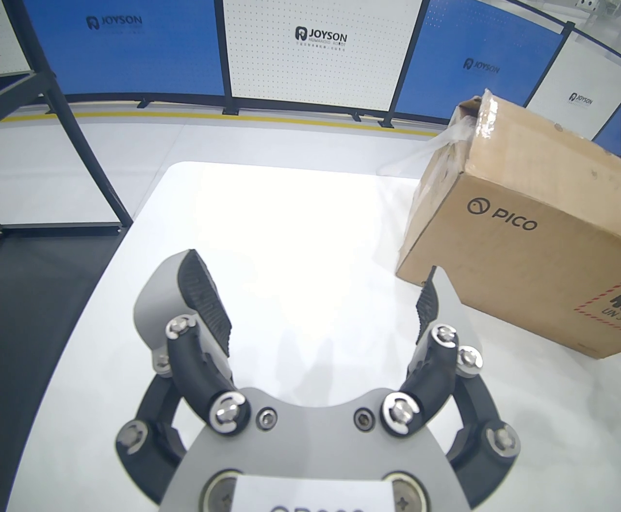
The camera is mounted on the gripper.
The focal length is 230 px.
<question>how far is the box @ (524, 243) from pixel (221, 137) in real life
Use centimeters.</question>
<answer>Roughly 193.7 centimeters in a straight line.</answer>
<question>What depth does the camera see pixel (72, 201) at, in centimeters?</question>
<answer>Approximately 106.9 centimeters.</answer>
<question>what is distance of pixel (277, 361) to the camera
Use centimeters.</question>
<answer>Looks like 23.6 centimeters.</answer>
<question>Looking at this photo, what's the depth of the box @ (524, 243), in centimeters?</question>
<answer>21.3 centimeters or so.</answer>
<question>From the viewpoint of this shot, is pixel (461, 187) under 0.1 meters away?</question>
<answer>No</answer>
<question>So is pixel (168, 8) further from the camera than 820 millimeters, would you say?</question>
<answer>Yes</answer>
